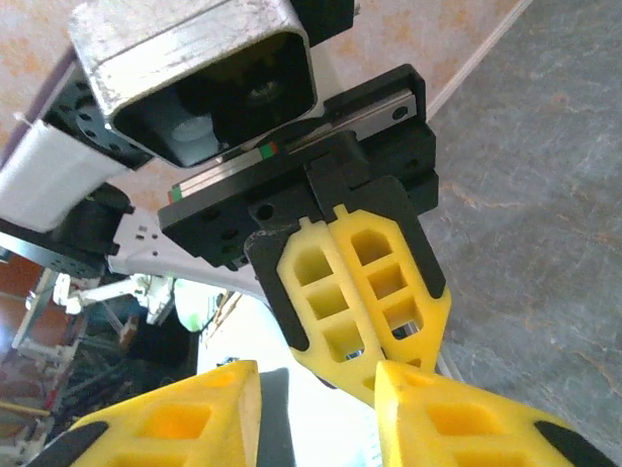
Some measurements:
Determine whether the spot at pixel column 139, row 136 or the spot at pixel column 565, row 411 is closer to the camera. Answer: the spot at pixel column 139, row 136
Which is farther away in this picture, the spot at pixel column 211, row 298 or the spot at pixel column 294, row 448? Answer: the spot at pixel column 211, row 298
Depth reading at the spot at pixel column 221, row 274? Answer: 41 centimetres
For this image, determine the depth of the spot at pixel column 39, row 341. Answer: 298 centimetres
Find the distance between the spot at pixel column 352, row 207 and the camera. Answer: 12 centimetres
